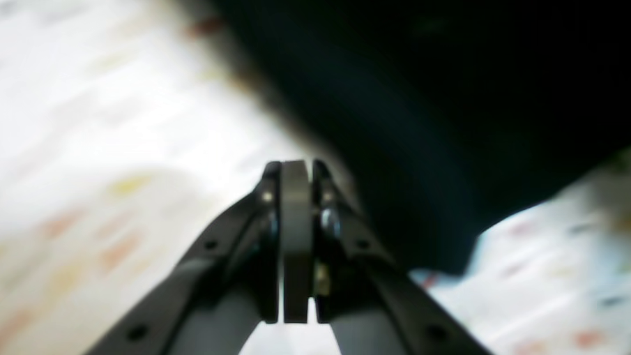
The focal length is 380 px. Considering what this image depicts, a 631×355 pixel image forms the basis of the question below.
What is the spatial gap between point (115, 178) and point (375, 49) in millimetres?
121

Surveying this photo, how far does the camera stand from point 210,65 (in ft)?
0.493

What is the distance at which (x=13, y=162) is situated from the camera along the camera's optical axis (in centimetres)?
13.4

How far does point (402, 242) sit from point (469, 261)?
33mm

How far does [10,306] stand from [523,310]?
0.713ft

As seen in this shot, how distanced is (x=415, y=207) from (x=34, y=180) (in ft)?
0.505

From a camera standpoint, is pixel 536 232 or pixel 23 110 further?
pixel 536 232

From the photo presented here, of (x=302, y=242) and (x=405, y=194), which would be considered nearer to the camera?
(x=302, y=242)

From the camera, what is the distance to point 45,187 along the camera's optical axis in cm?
13.7

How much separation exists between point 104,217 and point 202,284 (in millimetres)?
92

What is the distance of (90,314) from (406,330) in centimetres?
13.3

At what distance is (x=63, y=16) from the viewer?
13.7 centimetres

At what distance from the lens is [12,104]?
134 millimetres

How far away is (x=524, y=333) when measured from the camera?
0.575 ft

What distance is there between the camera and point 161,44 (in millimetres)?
146

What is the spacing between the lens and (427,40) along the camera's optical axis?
177mm

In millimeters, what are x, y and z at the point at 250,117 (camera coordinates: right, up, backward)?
(-26, 24, -154)

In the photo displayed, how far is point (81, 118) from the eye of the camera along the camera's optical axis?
139 millimetres

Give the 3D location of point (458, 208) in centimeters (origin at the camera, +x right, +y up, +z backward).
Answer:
(6.4, -1.4, -17.5)

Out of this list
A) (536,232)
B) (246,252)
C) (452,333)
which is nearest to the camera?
(452,333)

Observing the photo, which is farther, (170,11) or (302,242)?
(170,11)

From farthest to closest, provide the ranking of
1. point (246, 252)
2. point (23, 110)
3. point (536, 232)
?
point (536, 232)
point (23, 110)
point (246, 252)

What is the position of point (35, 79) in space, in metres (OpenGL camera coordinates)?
(-0.103, 0.036, -0.136)
